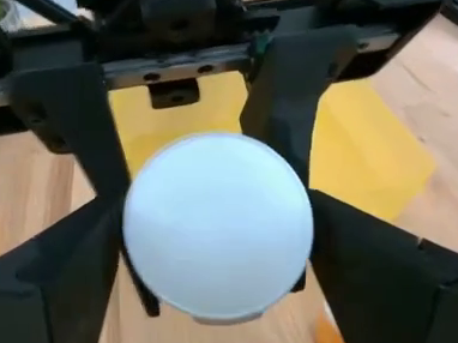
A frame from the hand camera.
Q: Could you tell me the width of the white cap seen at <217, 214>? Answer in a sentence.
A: In reality, the white cap seen at <217, 214> is 0.04m wide.
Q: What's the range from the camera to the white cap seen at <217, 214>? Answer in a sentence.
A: Measured from the camera, the white cap seen at <217, 214> is 0.09m away.
